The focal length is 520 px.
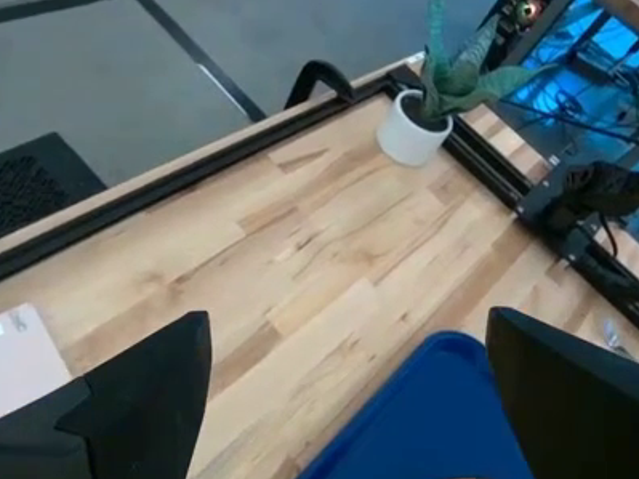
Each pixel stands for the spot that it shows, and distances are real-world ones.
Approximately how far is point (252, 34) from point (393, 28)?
2.944 ft

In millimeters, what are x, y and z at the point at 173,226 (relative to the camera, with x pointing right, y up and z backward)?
(-175, 15, -618)

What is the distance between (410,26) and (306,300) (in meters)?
2.682

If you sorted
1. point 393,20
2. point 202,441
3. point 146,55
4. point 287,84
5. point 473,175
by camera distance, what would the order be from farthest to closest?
point 393,20, point 287,84, point 146,55, point 473,175, point 202,441

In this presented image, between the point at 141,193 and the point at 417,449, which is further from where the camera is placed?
the point at 141,193

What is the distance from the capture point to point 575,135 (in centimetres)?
279.9

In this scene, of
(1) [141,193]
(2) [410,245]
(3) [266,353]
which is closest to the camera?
(3) [266,353]

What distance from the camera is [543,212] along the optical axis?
853 mm

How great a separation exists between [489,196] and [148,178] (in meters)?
0.554

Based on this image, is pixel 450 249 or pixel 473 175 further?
pixel 473 175

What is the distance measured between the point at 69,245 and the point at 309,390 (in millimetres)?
306

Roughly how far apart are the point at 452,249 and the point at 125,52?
5.634 feet

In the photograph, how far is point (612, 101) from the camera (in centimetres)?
289.4

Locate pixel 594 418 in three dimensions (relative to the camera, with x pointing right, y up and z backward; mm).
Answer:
(39, -25, -74)

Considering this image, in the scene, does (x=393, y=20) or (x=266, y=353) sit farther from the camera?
(x=393, y=20)

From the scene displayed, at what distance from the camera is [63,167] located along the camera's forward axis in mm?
923

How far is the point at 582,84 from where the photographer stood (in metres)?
2.964

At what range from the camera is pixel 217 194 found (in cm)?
66.8

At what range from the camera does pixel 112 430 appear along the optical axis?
0.062 meters

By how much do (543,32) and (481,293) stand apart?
5.986ft

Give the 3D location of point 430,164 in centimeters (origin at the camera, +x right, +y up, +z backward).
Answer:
(18.2, 12.5, -86.8)

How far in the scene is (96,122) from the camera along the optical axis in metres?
1.756

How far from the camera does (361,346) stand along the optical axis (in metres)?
0.625
